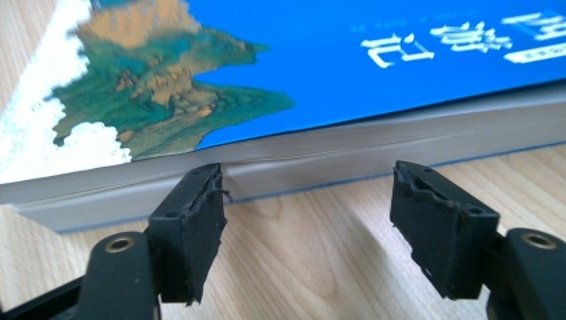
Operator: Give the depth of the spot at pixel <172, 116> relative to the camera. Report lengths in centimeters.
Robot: approximately 10.4 cm
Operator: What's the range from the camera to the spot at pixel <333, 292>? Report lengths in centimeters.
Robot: approximately 10.4 cm
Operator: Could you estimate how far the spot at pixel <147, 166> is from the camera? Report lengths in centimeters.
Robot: approximately 9.8 cm
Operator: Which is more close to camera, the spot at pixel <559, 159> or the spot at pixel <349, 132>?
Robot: the spot at pixel <349, 132>
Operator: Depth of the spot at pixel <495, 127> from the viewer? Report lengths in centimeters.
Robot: approximately 11.8 cm
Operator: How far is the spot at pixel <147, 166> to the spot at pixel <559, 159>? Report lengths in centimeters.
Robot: approximately 17.6 cm
